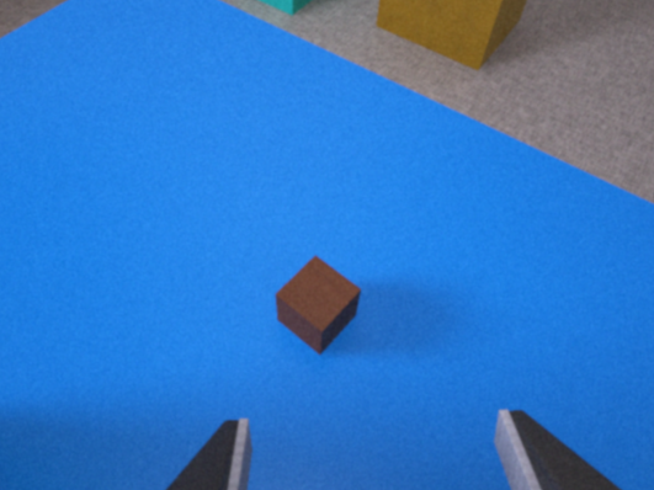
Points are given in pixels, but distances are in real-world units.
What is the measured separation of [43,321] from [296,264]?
0.294 feet

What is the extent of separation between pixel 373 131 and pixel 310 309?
0.105m

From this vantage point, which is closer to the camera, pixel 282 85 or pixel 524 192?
pixel 524 192

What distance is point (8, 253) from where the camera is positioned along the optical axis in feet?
0.651

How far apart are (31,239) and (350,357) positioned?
12.8 centimetres

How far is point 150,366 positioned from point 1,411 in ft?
0.150

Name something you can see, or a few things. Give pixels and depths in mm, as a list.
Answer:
- block (317, 304): 170 mm

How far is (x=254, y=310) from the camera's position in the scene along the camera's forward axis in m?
0.190

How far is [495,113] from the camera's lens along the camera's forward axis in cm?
139.7

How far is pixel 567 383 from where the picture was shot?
7.07 inches

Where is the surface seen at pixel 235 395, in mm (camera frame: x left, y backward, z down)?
(29, -173, 49)

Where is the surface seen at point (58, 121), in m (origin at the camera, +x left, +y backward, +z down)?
(0.120, -0.236, -0.055)

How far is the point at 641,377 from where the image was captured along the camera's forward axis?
0.597ft

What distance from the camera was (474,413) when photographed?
0.568 feet

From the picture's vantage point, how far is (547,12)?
1658mm

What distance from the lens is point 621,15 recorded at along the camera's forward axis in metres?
1.666
